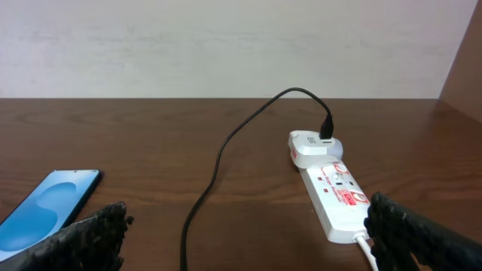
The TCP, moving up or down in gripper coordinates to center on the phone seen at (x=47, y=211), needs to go 134 mm down.
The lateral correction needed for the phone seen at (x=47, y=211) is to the left.
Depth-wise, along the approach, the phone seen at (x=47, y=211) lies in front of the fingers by 153 mm.
